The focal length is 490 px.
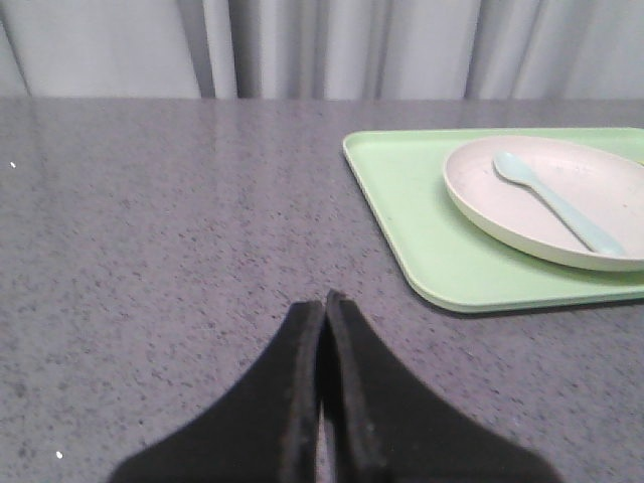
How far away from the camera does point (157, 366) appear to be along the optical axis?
0.26 metres

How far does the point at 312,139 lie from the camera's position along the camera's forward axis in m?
0.53

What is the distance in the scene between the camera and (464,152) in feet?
1.52

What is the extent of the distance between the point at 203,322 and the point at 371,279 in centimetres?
11.5

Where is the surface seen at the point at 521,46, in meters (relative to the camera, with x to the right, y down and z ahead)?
(0.263, -0.227, 0.656)

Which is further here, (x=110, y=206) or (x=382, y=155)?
(x=382, y=155)

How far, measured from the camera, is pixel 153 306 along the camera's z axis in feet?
0.99

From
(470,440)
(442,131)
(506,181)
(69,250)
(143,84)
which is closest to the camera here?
(470,440)

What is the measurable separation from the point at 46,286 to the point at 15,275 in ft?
0.09

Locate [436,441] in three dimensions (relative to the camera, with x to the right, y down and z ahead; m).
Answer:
(0.014, 0.028, 0.063)

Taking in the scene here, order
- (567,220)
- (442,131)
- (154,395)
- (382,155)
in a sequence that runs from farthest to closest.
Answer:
1. (442,131)
2. (382,155)
3. (567,220)
4. (154,395)

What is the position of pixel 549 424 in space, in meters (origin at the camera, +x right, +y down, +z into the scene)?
(0.113, 0.102, 0.247)

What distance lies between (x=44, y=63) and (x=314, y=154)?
337 millimetres

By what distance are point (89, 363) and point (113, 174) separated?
221 mm

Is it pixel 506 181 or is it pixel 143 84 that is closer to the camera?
pixel 506 181

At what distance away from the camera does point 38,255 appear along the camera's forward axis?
33.9 cm

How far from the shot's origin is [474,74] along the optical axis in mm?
678

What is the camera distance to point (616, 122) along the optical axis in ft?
2.07

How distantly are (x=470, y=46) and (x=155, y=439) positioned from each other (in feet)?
1.94

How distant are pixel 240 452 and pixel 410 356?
23.2cm

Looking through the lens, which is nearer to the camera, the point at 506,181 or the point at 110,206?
the point at 110,206

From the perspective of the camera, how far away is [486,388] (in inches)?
10.39

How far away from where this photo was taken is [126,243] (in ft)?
1.17
